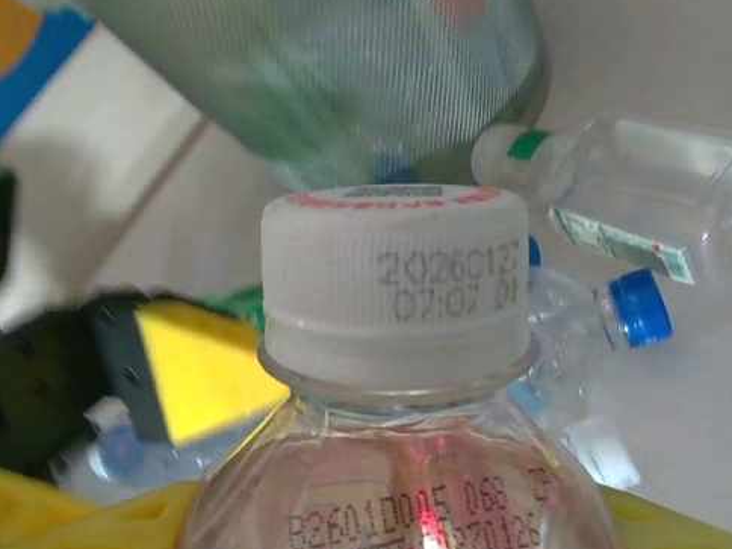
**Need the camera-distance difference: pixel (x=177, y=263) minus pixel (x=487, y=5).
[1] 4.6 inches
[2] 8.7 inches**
2

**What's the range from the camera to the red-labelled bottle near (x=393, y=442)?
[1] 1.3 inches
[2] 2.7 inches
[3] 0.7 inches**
2

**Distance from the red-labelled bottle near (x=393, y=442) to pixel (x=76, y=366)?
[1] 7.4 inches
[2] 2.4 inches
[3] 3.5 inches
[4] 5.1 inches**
1

